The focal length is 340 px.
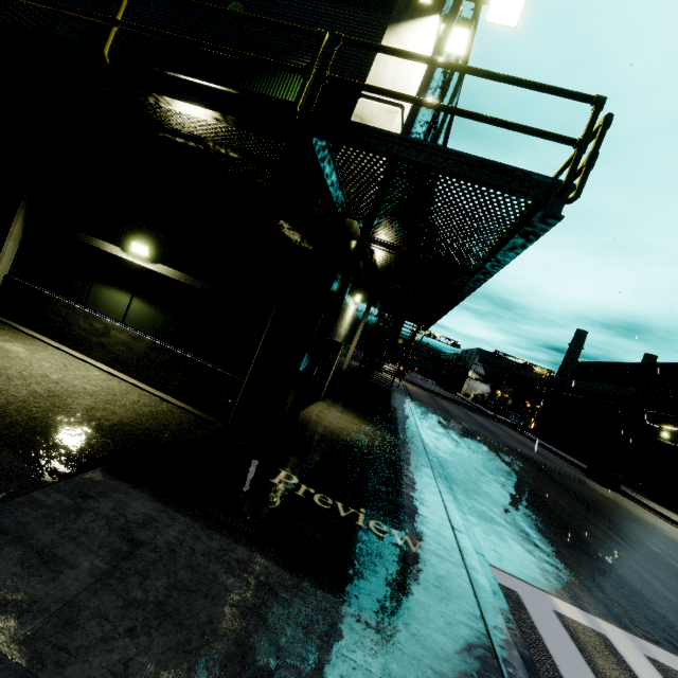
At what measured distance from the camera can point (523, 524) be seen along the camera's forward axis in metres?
9.11

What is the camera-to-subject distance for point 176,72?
4449mm

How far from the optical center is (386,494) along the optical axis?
6.80 meters

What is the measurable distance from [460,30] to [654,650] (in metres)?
12.1

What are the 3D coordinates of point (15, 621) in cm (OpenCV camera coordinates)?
(-218, 190, 228)

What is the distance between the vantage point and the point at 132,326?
8016 millimetres

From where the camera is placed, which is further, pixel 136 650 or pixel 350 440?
pixel 350 440

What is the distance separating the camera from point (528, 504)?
1126 centimetres

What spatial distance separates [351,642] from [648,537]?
55.4 ft

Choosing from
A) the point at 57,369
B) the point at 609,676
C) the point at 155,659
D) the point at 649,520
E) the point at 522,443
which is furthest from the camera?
the point at 522,443

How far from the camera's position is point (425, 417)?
2217 cm

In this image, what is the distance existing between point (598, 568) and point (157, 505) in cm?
999

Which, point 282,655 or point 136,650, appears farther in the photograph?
point 282,655

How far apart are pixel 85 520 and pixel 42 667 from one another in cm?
139

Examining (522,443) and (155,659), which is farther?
(522,443)

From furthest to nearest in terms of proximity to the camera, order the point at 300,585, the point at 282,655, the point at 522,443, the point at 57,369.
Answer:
the point at 522,443, the point at 57,369, the point at 300,585, the point at 282,655

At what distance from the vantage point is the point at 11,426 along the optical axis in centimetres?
477

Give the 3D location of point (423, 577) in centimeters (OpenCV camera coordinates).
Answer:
(113, 321, 455)

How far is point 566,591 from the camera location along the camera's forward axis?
6352 mm

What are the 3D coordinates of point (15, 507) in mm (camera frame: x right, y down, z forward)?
(-2995, 1563, 3137)

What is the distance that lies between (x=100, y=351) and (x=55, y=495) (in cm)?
543

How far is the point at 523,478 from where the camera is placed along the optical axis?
50.4ft

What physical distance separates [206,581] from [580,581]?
786cm
